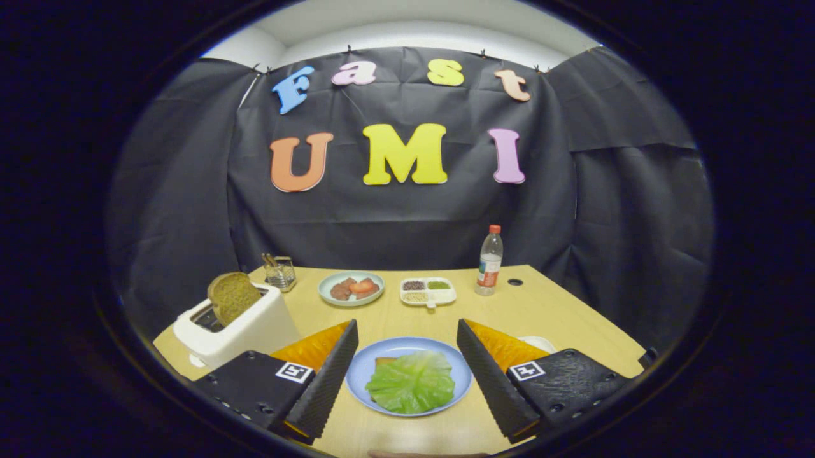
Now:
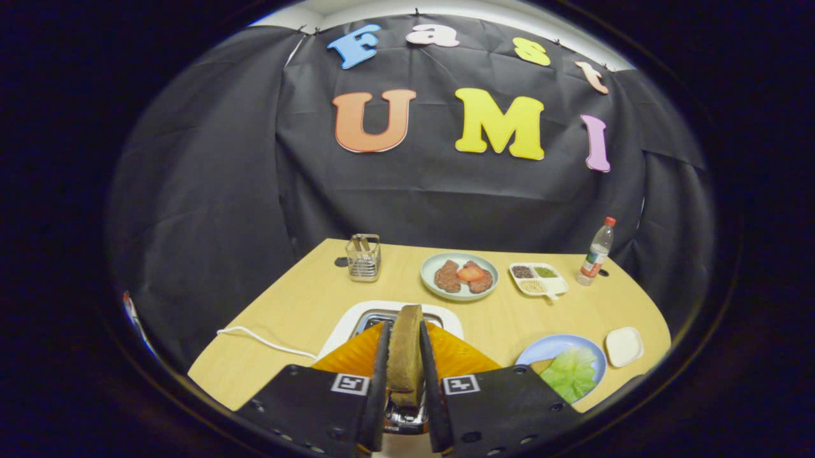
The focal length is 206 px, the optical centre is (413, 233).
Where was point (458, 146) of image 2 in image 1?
[366, 180]
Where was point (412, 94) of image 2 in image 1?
[330, 137]
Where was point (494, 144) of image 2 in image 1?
[397, 175]
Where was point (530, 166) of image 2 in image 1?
[434, 190]
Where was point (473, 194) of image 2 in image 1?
[378, 221]
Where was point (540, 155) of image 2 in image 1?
[442, 178]
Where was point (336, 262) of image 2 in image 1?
[266, 280]
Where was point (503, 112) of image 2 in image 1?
[405, 143]
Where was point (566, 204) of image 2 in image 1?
[478, 221]
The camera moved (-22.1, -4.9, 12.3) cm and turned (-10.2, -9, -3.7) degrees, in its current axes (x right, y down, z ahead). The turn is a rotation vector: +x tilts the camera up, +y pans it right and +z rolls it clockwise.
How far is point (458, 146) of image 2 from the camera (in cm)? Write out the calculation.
In image 1: (366, 180)
Lens distortion: too large to triangulate
Depth ≈ 66.3 cm
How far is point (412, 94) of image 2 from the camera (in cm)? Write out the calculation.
In image 1: (330, 137)
Lens distortion: too large to triangulate
Depth ≈ 59.1 cm
